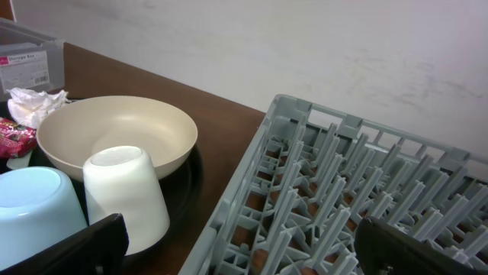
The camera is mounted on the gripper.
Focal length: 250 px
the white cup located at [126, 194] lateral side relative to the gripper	left
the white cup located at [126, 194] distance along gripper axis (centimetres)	10.4
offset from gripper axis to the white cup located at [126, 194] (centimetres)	left by 10.2 / down by 6.5
